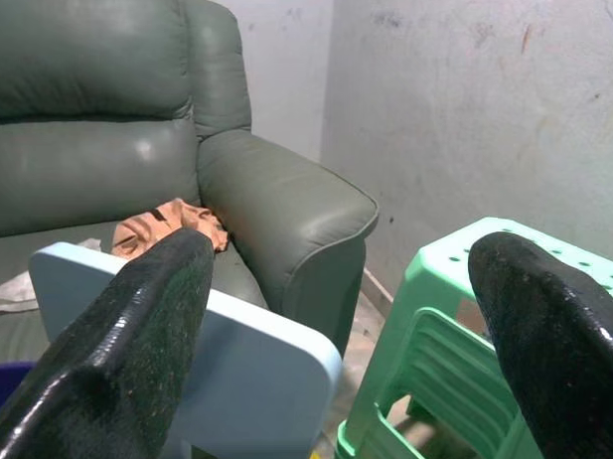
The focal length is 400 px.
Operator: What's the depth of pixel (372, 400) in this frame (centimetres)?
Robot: The camera is 71.2 centimetres from pixel (372, 400).
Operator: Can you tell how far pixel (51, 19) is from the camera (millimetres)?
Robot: That's 873 millimetres.
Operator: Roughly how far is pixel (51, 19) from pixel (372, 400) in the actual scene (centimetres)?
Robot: Looks like 102.9 centimetres.
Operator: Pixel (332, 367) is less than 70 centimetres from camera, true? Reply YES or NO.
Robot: YES
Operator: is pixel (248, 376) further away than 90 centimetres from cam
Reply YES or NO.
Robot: NO
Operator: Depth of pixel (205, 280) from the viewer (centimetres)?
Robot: Estimated at 9.5 centimetres.
